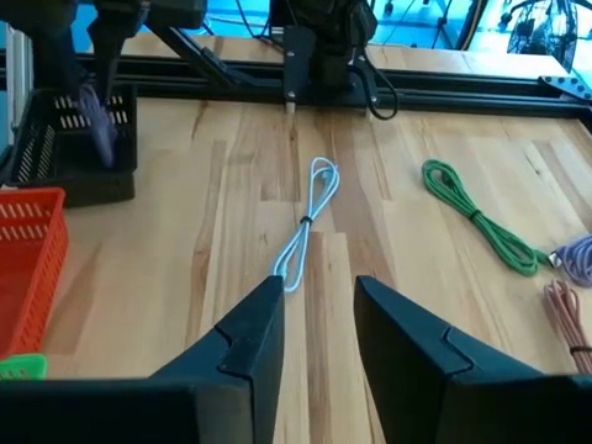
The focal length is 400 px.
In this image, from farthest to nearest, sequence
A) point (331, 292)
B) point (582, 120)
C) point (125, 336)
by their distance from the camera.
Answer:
point (582, 120) > point (331, 292) > point (125, 336)

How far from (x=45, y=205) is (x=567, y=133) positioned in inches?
25.11

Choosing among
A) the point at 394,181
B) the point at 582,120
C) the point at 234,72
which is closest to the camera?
the point at 394,181

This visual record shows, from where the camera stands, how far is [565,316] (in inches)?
13.73

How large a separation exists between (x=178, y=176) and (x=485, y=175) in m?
0.36

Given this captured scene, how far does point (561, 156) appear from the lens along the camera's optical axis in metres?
0.52

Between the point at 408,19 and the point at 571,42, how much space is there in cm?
102.7

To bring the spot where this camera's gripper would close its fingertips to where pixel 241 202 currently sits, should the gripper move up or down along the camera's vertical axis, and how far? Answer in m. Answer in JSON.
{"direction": "up", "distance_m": 0.039}

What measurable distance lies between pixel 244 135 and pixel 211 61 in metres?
0.11

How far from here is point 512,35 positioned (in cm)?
245.8

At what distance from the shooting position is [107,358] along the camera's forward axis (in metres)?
0.31

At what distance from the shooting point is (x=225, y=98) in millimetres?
538

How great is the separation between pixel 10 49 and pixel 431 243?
515 mm

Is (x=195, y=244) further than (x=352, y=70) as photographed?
No

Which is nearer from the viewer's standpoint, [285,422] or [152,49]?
[285,422]

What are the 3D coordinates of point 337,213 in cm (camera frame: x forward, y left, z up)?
(42.4, -4.3, 0.9)

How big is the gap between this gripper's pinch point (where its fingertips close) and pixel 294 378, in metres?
0.23

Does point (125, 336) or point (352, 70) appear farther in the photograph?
point (352, 70)

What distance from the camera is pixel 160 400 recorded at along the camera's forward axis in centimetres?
3.5

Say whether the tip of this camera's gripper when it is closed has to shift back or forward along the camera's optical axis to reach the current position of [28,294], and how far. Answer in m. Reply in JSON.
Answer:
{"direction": "forward", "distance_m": 0.163}

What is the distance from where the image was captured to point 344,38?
1.593 ft

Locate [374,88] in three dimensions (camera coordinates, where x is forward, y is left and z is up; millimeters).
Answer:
(537, -104, 179)

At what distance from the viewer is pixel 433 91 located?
0.57 metres

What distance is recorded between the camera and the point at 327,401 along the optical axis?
301mm

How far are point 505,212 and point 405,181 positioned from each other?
0.11 meters

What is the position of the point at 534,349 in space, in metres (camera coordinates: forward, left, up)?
(0.342, -0.203, -0.108)

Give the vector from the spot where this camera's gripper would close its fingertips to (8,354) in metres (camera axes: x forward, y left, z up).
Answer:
(0.136, 0.190, -0.065)
